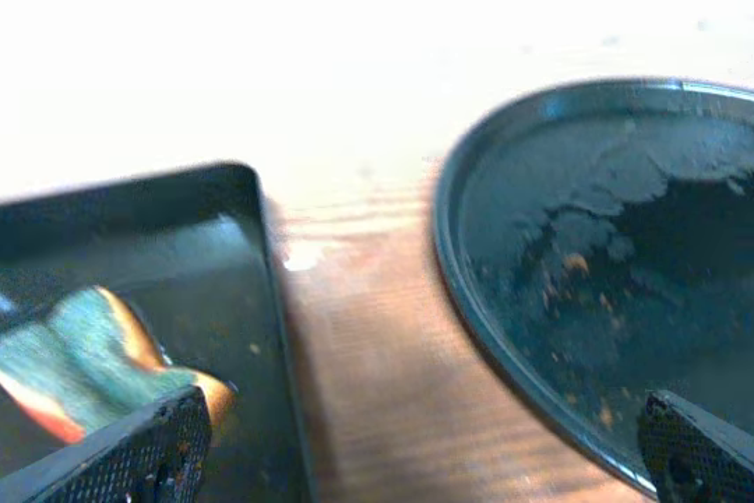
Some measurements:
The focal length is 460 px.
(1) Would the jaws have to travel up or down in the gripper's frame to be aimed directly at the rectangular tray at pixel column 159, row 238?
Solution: Move the gripper down.
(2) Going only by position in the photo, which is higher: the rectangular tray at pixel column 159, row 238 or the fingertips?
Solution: In the photo, the rectangular tray at pixel column 159, row 238 appears higher than the fingertips.
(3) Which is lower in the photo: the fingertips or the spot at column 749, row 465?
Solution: The spot at column 749, row 465 is lower in the photo.
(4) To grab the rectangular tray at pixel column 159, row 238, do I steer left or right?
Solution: The rectangular tray at pixel column 159, row 238? left.
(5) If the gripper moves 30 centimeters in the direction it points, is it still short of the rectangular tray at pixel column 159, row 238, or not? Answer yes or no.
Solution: No
